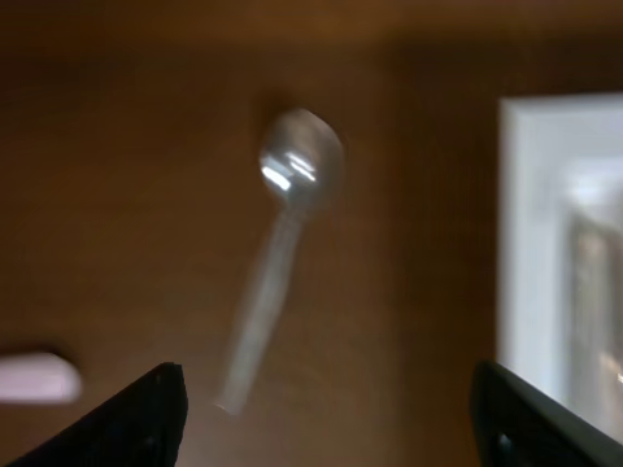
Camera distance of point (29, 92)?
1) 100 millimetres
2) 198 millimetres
2)
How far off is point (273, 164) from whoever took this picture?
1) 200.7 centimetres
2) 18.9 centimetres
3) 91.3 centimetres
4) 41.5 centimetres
2)
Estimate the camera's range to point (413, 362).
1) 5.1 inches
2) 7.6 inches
2)
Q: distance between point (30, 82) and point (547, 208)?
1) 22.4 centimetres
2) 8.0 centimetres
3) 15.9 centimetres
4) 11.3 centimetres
1)
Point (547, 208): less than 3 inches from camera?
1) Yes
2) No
2)
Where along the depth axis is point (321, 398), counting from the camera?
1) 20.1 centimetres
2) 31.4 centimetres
1)
